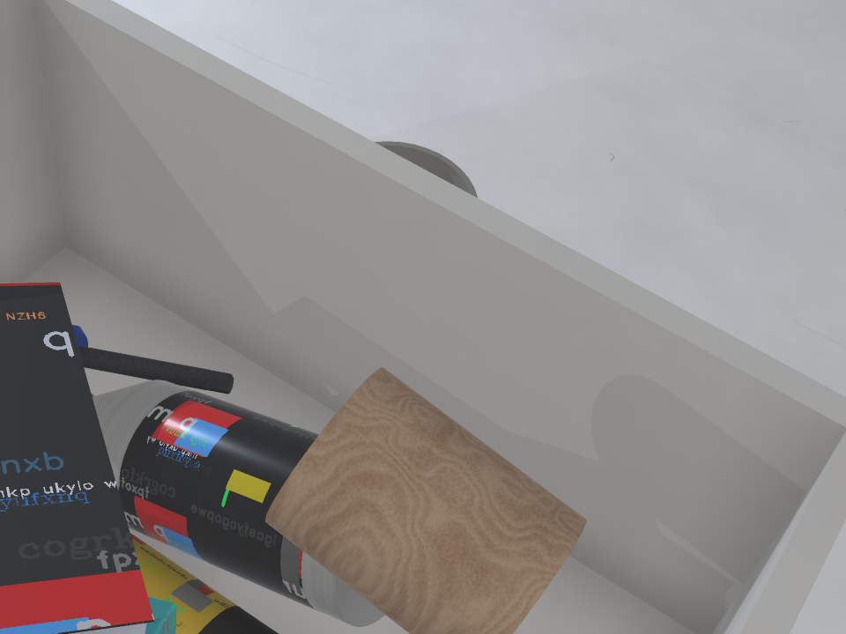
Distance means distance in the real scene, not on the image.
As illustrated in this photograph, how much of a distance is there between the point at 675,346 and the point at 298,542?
0.157 meters

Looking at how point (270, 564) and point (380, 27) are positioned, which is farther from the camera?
point (380, 27)

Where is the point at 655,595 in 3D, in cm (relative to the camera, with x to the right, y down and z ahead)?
(10.3, 12.4, 57.5)

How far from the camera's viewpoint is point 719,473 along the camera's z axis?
49.9 cm

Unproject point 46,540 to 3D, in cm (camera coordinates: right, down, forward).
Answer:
(-11.5, 6.8, 39.6)

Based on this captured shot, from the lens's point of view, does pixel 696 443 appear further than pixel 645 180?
No

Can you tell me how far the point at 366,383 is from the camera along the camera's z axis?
15.92 inches

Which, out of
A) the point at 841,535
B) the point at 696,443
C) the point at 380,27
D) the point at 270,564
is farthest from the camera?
the point at 380,27

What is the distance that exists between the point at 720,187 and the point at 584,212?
0.090 metres

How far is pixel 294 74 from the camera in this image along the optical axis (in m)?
0.787

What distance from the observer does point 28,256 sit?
64.9 cm

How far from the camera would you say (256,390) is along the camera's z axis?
2.069 feet

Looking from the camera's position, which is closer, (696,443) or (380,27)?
(696,443)

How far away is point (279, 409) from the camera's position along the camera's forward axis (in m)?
0.626

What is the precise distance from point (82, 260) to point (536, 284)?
284 mm

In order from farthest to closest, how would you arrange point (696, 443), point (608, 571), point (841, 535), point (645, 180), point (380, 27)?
point (380, 27) → point (645, 180) → point (841, 535) → point (608, 571) → point (696, 443)

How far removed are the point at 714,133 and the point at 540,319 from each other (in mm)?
348

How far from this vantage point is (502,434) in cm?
56.3

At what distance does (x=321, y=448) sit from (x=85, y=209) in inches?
11.71

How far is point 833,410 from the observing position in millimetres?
451

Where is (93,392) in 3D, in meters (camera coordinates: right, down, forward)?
(-0.158, 0.036, 0.619)

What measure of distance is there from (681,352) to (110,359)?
234 millimetres

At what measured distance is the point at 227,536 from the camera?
0.472 metres
